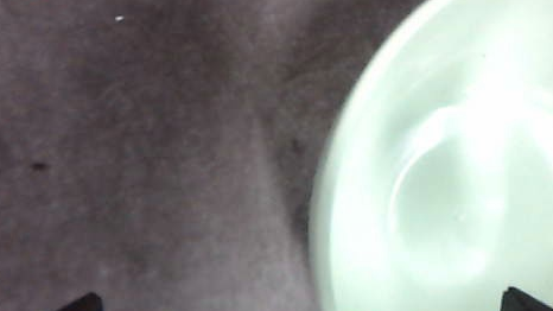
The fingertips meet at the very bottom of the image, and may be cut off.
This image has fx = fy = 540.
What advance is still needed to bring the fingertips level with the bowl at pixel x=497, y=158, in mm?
65 mm forward.
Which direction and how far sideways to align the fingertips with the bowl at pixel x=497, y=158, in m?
Estimate: 0.063 m to the right.
